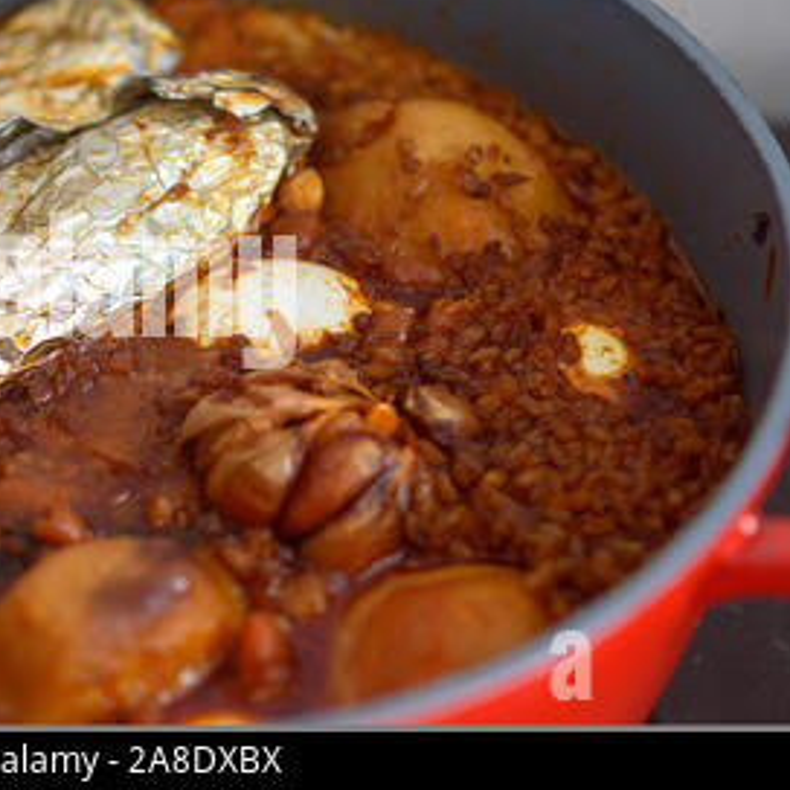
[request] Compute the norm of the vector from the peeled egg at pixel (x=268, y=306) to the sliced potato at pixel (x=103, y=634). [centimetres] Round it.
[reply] 11 cm
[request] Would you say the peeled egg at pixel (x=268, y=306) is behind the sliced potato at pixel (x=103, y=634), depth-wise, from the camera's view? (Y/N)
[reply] Y
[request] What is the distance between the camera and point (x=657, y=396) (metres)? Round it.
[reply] 0.50 m
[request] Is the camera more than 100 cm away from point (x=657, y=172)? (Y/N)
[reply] N
